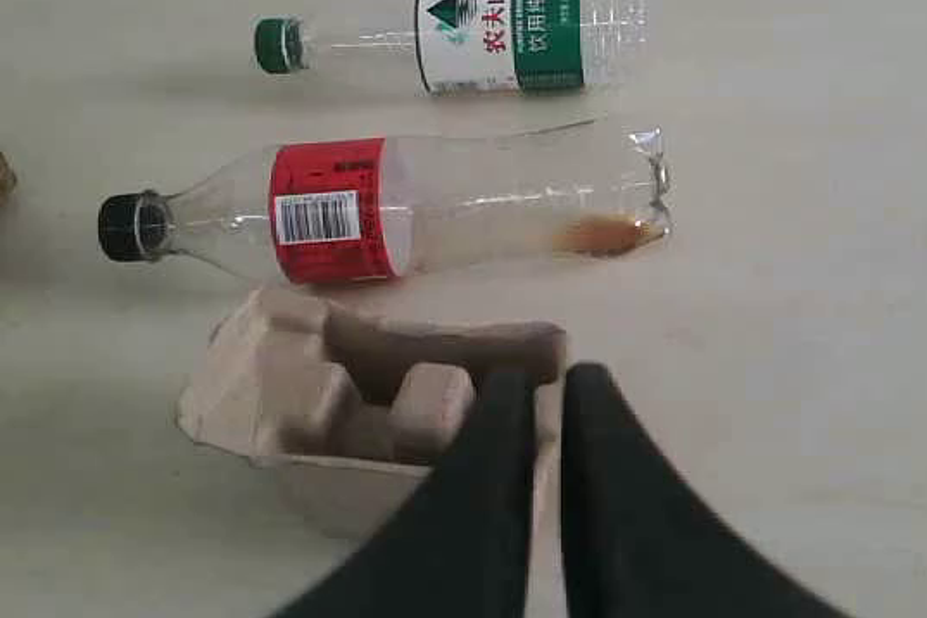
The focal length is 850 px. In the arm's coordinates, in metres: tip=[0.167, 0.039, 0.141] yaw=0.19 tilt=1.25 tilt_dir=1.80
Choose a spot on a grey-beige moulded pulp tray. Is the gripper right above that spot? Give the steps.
Grey-beige moulded pulp tray: pixel (330, 409)
Spot straight below the gripper: below the image
Error right in the image ≈ -0.084 m
Error up in the image ≈ 0.104 m
Image right, in the arm's axes = (cos(yaw), sin(yaw)) = (cos(0.19), sin(0.19)) = (0.982, 0.189)
Image up, in the arm's axes = (-sin(yaw), cos(yaw)) = (-0.189, 0.982)
Move = error right · image right + error up · image up = -0.084 · (0.982, 0.189) + 0.104 · (-0.189, 0.982) = (-0.102, 0.086) m
Goal = tip + move = (0.167, 0.039) + (-0.102, 0.086) = (0.065, 0.125) m
Length of the move = √((-0.102)² + 0.086²) = 0.133 m
Lined up (within 0.02 m)? 0.133 ≥ 0.02, so no
